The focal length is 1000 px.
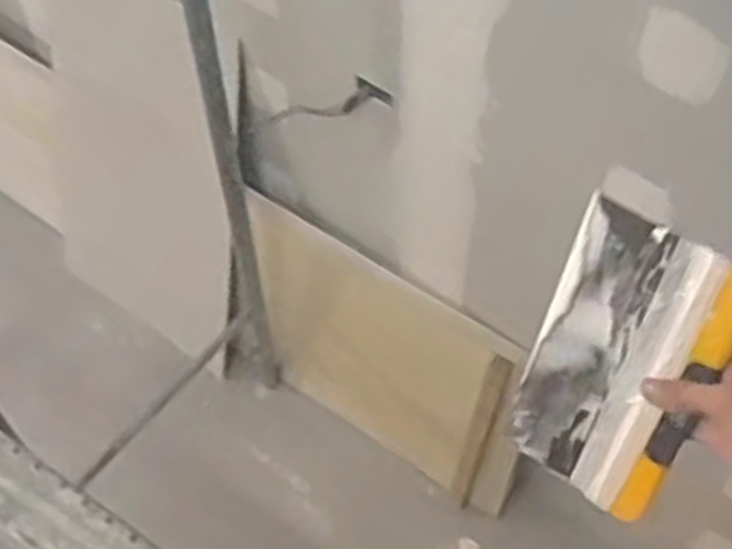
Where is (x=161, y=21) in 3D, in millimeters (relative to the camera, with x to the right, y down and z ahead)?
(-401, -500, 1995)

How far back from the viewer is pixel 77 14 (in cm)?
212.1

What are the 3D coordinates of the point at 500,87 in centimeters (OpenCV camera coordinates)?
(19.3, -26.9, 141.7)

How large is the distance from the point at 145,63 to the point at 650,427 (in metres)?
1.65

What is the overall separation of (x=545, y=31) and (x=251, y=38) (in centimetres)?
71.0

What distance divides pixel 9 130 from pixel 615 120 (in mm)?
1676

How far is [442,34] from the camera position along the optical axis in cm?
159.8

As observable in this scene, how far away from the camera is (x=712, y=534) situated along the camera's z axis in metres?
1.90

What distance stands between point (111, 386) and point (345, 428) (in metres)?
0.59

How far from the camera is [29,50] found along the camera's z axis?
2.42 m

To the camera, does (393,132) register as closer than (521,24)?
No

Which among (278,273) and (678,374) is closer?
(678,374)

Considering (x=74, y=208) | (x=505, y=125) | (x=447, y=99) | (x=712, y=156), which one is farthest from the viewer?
(x=74, y=208)

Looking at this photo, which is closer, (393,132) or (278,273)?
(393,132)

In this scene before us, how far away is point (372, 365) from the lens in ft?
6.95

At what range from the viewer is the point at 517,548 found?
2.17 metres

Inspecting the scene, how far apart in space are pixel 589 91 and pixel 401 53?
0.45m

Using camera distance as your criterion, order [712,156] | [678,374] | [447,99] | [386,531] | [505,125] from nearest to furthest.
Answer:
[678,374] < [712,156] < [505,125] < [447,99] < [386,531]

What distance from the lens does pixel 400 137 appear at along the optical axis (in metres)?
1.78

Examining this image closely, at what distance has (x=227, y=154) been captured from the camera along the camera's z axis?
187.0 cm

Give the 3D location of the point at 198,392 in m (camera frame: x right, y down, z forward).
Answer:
(-0.369, 0.261, 2.354)

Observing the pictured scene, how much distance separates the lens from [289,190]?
200.9 cm

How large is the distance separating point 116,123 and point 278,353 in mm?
622
